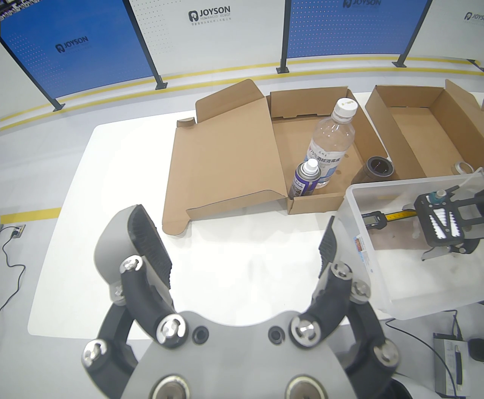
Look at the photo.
the small spray can camera range: 30.4 cm
required jaw opening for the small spray can: 4.0 cm
